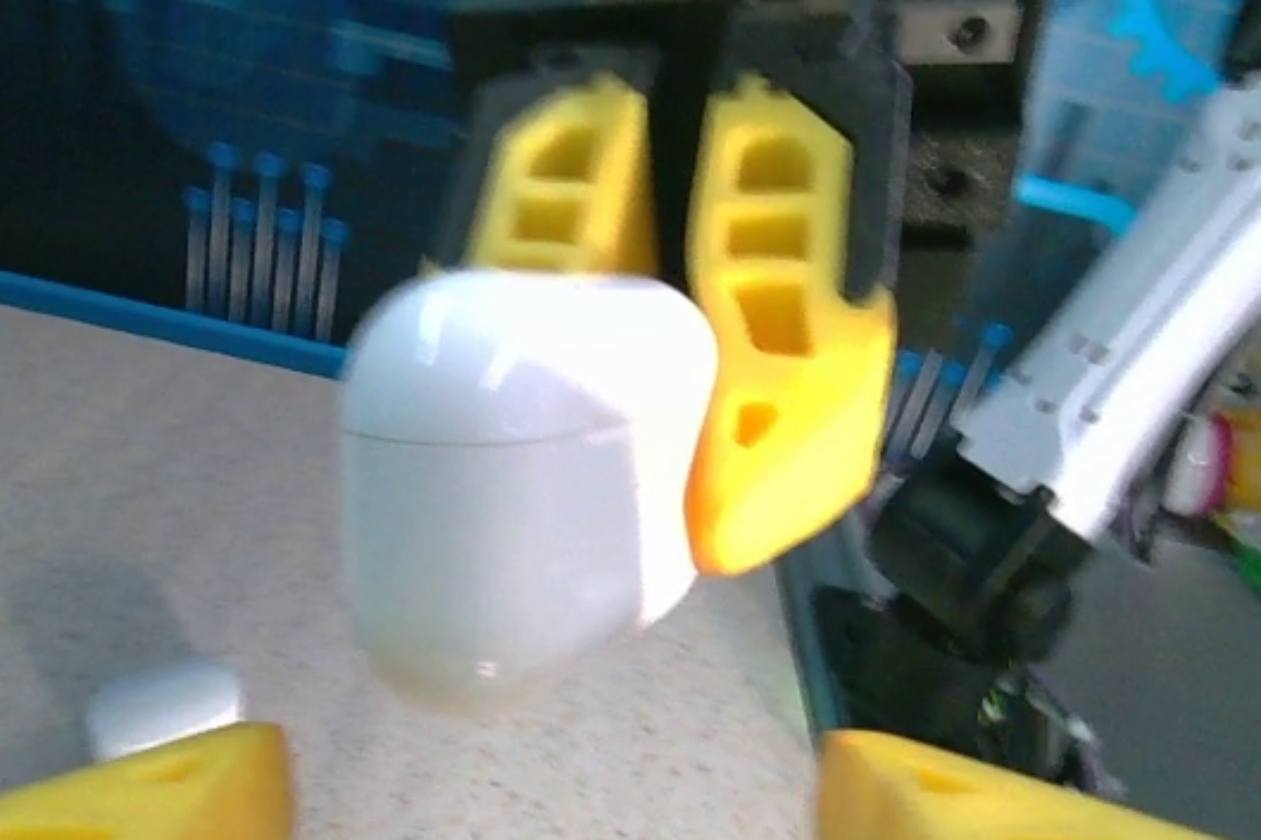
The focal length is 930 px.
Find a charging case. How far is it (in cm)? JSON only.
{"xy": [527, 408], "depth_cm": 8.3}
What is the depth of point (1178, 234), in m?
0.375
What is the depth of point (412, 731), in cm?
41.5
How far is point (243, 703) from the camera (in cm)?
41.0
